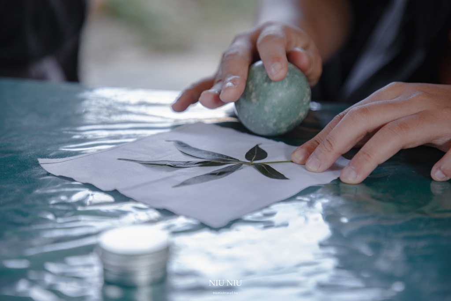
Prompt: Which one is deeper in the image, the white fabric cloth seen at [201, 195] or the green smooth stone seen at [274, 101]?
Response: The green smooth stone.

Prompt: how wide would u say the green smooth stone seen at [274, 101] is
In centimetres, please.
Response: 8.3 centimetres.

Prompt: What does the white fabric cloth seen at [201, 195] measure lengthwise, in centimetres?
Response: 27.3 centimetres.

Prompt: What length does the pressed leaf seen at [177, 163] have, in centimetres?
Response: 10.8 centimetres.

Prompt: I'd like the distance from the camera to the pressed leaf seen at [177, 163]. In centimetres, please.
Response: 54.2 centimetres.

